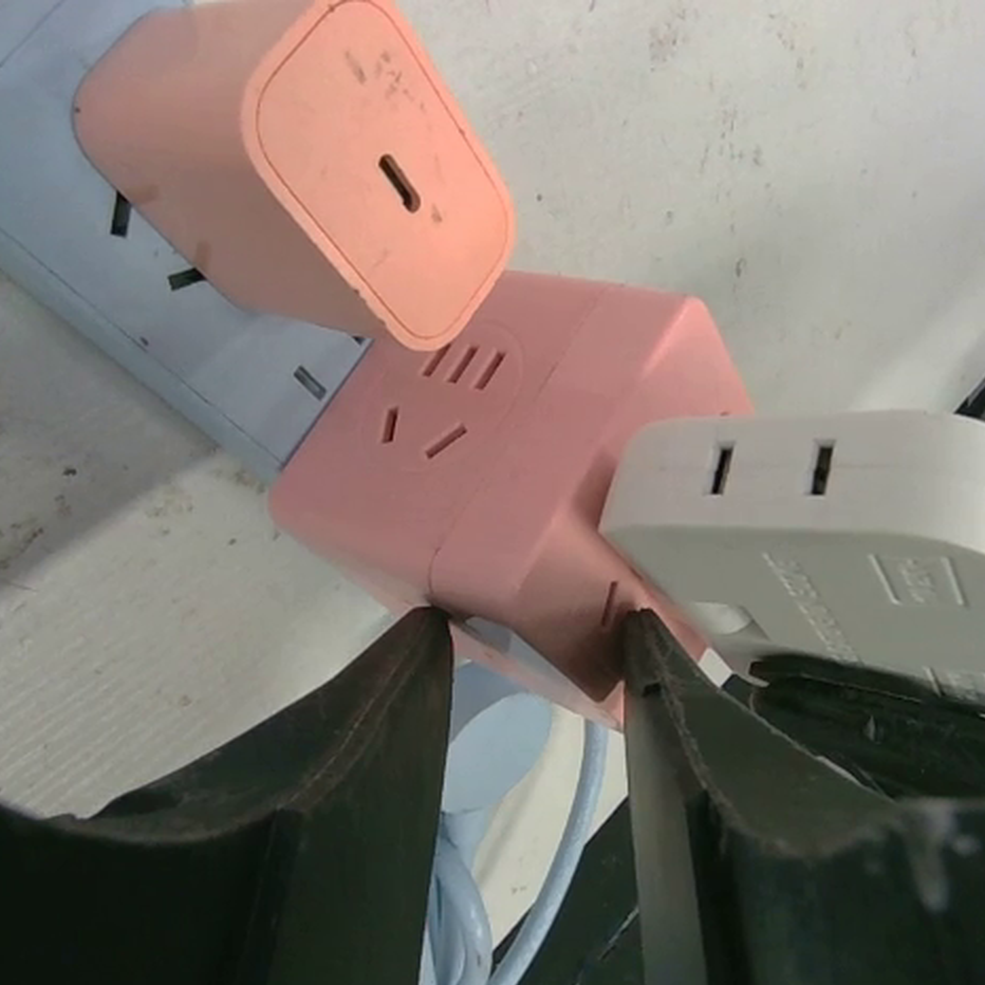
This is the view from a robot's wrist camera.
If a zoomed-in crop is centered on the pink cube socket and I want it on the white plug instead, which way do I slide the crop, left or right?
right
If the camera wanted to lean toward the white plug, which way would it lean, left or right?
right
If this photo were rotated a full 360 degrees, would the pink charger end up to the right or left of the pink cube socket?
left
